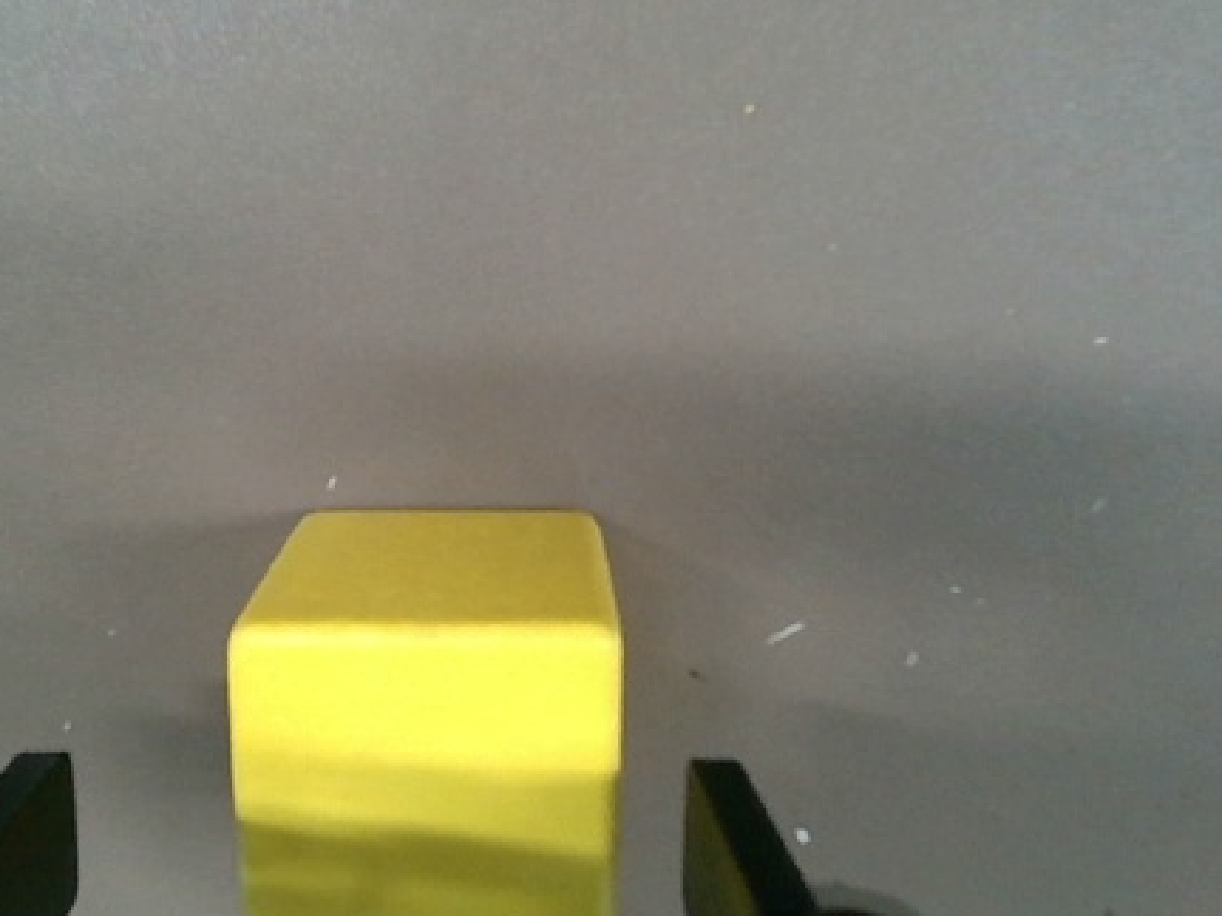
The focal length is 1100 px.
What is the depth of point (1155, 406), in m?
0.173
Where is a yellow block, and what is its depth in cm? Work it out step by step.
Pixel: (421, 656)
Edge pixels: (233, 740), (619, 740)
Apparent span = 619 - 233 = 386 px
Physical span ~ 4.7 cm
Distance = focal length * physical span / apparent span = 1100 * 4.7 / 386 = 13.4 cm
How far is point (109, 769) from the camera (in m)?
0.195
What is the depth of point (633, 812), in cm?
19.1
